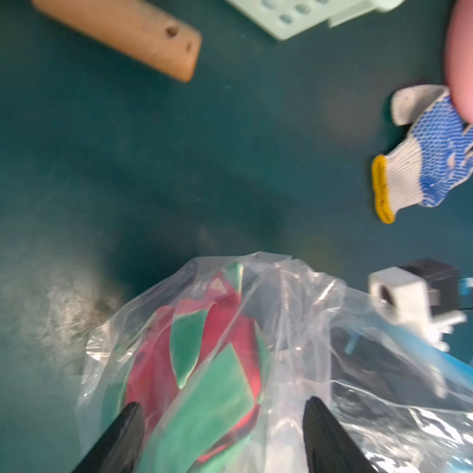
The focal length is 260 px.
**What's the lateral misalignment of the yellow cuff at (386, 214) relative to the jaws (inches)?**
Right: 7.1 inches.

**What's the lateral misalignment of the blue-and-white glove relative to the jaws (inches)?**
Right: 8.3 inches.

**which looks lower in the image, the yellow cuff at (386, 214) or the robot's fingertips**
The robot's fingertips.

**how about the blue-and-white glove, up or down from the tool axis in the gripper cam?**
Up.

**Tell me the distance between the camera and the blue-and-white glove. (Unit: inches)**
10.4 inches.

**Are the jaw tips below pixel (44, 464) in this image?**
No.

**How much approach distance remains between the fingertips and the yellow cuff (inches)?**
8.4 inches.

